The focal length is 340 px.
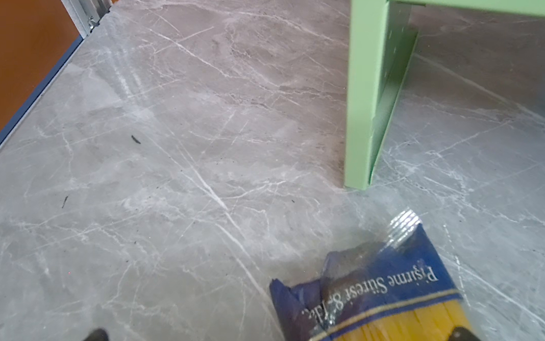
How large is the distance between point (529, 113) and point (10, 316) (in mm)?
333

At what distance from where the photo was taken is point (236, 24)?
343 mm

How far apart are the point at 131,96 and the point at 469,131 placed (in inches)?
10.28

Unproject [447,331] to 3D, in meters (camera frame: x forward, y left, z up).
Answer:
(0.133, -0.067, -0.057)

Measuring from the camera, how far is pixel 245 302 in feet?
0.581

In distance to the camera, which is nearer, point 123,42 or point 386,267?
point 386,267

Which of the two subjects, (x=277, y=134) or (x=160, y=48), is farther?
(x=160, y=48)

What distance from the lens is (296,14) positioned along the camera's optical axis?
1.122 feet

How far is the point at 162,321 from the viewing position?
176mm

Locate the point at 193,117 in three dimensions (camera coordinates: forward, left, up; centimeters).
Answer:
(26.6, 6.1, 3.9)

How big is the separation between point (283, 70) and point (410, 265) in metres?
0.190

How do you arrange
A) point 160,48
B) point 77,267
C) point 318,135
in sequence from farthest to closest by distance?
1. point 160,48
2. point 318,135
3. point 77,267

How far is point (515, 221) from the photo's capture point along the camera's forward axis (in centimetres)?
18.3

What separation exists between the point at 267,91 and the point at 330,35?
3.51 inches

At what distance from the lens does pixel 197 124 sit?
0.260 metres

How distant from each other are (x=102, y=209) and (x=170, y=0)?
0.267 metres

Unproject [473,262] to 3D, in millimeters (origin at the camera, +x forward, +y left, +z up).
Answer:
(174, -102, -43)

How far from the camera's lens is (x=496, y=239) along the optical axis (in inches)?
7.06

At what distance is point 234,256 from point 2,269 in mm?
137

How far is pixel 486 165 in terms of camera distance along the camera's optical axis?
0.207 m

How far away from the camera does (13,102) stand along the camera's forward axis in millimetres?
359

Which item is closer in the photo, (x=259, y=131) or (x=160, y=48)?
(x=259, y=131)

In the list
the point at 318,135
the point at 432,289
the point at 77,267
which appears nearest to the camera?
the point at 432,289
